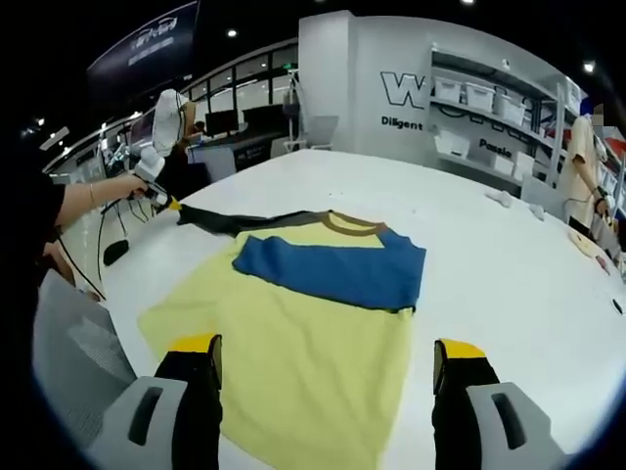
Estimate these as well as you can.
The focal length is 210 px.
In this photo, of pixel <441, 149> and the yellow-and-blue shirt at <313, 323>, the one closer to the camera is the yellow-and-blue shirt at <313, 323>.
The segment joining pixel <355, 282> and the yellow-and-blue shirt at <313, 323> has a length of nine centimetres.
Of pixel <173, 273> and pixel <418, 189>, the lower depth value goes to pixel <173, 273>.
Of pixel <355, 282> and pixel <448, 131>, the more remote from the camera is pixel <448, 131>.
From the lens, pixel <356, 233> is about forty centimetres away.
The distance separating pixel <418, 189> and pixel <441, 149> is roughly one hundred sixty-four centimetres.
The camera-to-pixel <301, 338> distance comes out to twenty-two centimetres.
